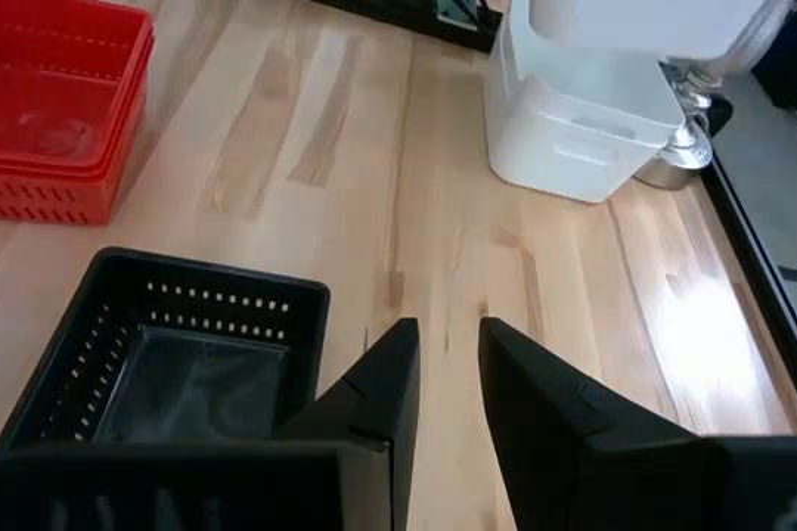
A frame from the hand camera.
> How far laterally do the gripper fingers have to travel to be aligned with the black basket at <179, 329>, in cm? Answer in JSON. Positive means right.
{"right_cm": -13.8}
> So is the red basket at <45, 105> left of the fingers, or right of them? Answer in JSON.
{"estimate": "left"}
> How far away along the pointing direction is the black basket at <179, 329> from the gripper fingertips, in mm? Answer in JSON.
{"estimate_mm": 136}
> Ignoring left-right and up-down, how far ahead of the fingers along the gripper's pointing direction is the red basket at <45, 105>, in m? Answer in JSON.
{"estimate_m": 0.253}
